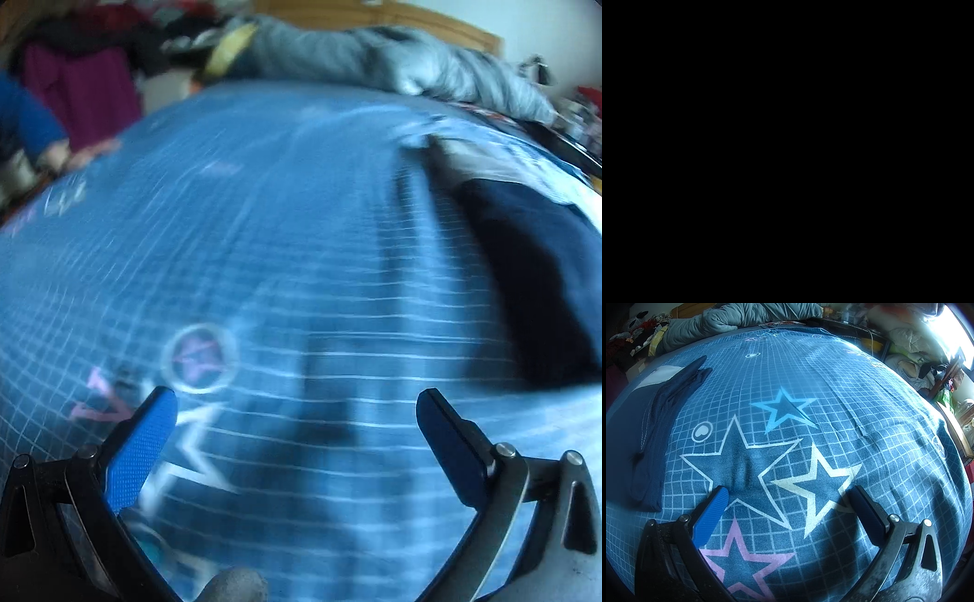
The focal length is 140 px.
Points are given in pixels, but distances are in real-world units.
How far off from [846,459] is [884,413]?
0.09 metres

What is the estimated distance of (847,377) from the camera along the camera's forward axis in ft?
0.64

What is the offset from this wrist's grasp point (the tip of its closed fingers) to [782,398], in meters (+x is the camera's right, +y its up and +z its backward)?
(-0.008, 0.097, -0.030)

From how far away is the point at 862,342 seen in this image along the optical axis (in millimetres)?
748

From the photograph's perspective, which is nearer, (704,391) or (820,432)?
(820,432)

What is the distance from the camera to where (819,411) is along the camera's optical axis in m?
0.14

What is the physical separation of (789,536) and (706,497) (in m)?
0.07

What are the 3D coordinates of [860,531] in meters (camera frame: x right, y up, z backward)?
(0.050, -0.056, -0.078)

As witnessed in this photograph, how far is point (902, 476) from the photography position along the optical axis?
98mm

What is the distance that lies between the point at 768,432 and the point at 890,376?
29.4cm

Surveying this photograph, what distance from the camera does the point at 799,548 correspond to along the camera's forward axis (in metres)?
0.07

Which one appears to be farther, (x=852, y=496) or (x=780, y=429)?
(x=780, y=429)

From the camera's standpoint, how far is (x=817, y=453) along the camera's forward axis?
0.373 feet

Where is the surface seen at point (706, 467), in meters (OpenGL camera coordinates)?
(-0.068, -0.015, -0.106)

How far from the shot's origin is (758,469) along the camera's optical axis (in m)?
0.10

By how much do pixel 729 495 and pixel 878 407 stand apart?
186 millimetres

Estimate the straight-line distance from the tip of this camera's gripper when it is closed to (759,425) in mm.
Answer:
66

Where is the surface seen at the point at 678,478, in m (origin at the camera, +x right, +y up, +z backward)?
(-0.098, -0.026, -0.098)

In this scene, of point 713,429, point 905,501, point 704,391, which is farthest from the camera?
point 704,391

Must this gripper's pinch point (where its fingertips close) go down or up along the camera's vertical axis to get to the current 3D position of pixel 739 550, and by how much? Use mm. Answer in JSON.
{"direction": "down", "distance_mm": 28}

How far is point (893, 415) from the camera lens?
139 millimetres

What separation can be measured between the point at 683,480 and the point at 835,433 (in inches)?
5.64

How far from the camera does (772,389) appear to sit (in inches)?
6.79

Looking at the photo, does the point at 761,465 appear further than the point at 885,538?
Yes

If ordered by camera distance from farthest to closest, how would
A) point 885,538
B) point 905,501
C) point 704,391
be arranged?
point 704,391
point 905,501
point 885,538

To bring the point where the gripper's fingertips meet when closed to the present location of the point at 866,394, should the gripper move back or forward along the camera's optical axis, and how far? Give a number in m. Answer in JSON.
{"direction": "forward", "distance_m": 0.037}
